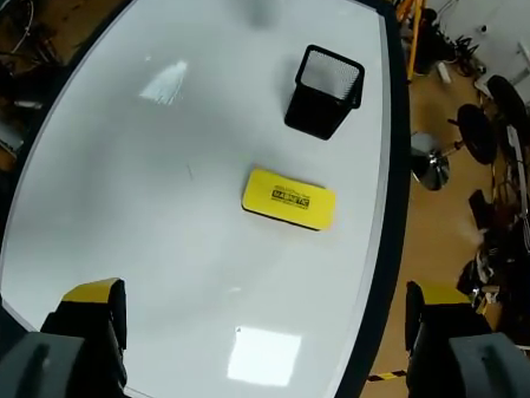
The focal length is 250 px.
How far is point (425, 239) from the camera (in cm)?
116.2
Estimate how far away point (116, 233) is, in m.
0.280
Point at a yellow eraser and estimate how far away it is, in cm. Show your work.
Pixel: (274, 195)
Edges: (246, 187), (333, 212)
Apparent size = √((333 − 246)² + (212 − 187)²) = 91 px
Real size ≈ 10.9 cm
Depth = focal length × real size / apparent size = 250 × 10.9 / 91 = 29.9 cm
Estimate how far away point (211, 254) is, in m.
0.290
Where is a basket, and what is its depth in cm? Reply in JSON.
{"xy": [328, 79], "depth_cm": 31.5}
